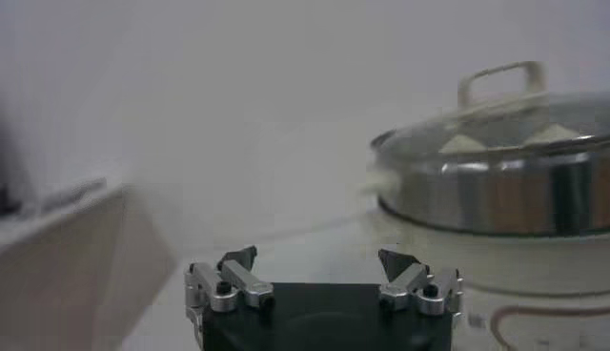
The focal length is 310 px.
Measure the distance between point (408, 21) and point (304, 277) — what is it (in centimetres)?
54.9

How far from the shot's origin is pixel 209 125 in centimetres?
69.4

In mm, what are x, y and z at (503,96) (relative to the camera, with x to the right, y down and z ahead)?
(423, -172, 667)

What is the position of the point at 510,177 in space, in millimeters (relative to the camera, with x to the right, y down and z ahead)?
(165, 1, 252)

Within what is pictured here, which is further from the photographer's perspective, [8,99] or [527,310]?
[8,99]

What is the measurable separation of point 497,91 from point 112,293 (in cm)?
99.5

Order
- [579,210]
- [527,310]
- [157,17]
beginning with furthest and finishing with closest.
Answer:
[157,17], [527,310], [579,210]

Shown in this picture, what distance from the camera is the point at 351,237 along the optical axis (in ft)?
2.128

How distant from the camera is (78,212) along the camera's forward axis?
71.8cm

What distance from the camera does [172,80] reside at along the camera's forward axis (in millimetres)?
677

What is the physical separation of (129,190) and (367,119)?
0.566 meters

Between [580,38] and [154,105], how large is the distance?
0.906 meters

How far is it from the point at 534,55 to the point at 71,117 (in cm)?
100.4

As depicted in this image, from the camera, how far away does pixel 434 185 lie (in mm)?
291

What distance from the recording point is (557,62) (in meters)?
0.648

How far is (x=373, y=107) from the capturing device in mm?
694

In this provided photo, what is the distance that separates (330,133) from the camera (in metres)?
0.701

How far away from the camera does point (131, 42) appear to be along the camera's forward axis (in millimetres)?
662

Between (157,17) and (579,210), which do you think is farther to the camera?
(157,17)

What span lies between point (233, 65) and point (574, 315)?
2.184 ft

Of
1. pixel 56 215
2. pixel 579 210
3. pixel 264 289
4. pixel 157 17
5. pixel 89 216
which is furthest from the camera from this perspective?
pixel 89 216

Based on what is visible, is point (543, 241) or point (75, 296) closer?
point (543, 241)

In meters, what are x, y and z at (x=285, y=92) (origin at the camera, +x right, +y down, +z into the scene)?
(-0.046, -0.185, 0.684)
